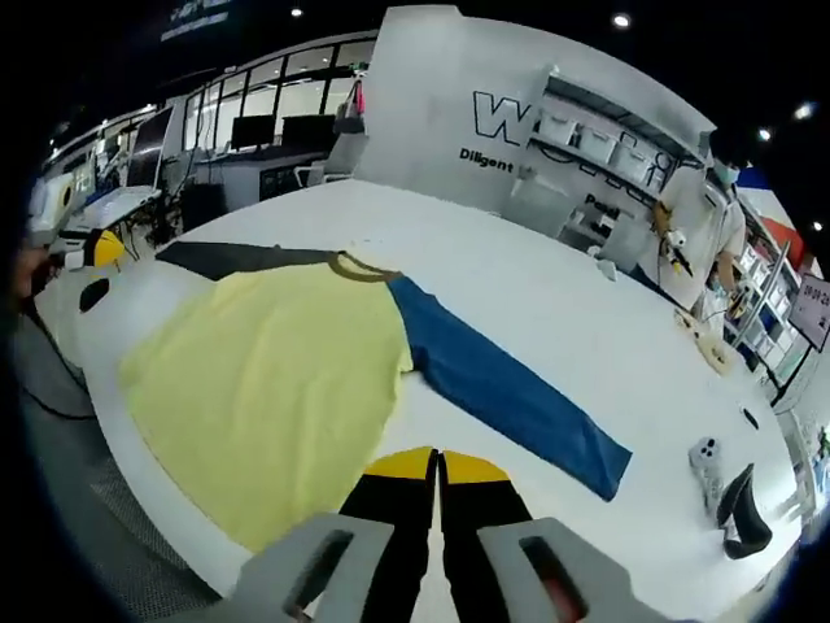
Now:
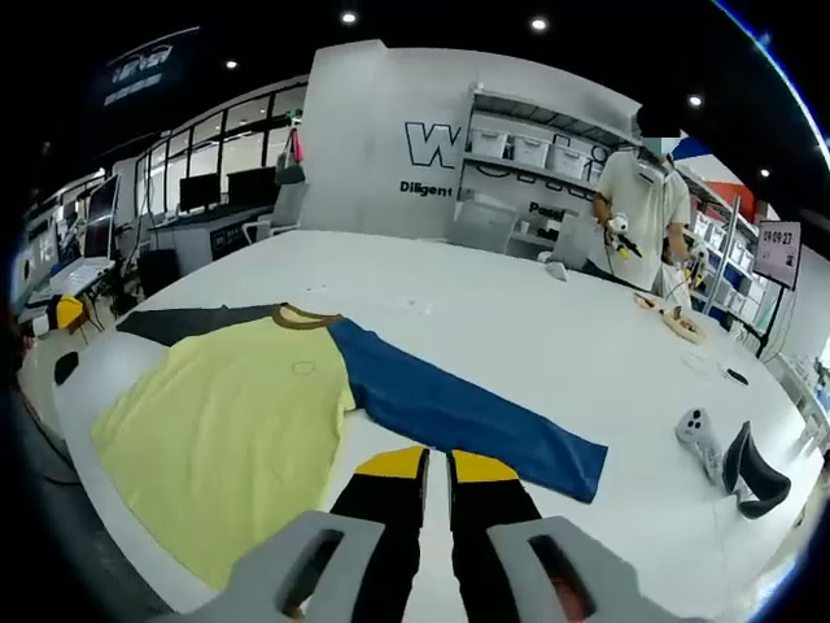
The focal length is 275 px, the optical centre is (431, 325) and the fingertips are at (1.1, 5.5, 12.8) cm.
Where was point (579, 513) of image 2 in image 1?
[597, 509]
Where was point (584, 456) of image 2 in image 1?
[610, 456]
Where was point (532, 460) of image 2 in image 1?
[567, 448]
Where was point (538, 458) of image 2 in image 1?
[573, 448]
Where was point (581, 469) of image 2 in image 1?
[607, 467]
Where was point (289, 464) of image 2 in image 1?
[341, 420]
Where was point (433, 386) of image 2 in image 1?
[488, 359]
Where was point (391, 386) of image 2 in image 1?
[449, 352]
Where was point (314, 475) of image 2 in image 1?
[365, 436]
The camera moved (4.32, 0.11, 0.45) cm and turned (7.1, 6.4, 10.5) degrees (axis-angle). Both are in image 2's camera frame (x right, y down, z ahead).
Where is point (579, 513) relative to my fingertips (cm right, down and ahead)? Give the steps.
Same point in image 1: (597, 509)
Lens distortion: too large to triangulate
Depth: about 19.3 cm
Right of the camera: about 14.4 cm
Down from the camera: about 18.3 cm
From the fingertips = (right, down, depth) - fingertips = (14.4, 18.3, 19.3) - (1.1, 5.5, 12.8) = (13.3, 12.8, 6.5) cm
If I closed now, would that point be between the fingertips? no
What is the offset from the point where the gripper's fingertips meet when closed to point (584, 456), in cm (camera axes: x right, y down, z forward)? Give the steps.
Same point in image 1: (610, 456)
Lens distortion: too large to triangulate
Depth: about 25.4 cm
Right of the camera: about 17.5 cm
Down from the camera: about 15.0 cm
From the fingertips = (right, down, depth) - fingertips = (17.5, 15.0, 25.4) - (1.1, 5.5, 12.8) = (16.4, 9.5, 12.6) cm
If I closed now, would that point be between the fingertips? no
